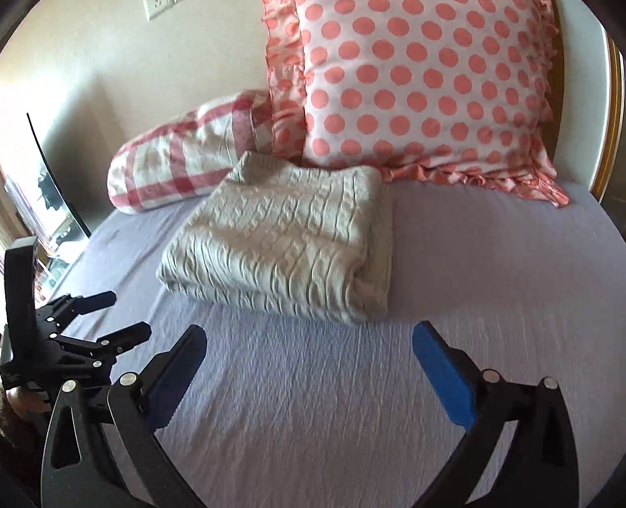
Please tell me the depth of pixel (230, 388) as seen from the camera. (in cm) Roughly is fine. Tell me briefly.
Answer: From where the picture was taken, pixel (230, 388) is about 16 cm away.
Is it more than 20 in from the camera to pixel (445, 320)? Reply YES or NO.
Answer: NO
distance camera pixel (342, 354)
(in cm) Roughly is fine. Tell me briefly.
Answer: Measured from the camera, pixel (342, 354) is 17 cm away.
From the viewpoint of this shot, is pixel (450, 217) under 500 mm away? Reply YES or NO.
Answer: YES
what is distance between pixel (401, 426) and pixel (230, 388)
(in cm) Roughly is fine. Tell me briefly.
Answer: A straight line from pixel (401, 426) to pixel (230, 388) would be 13 cm long.
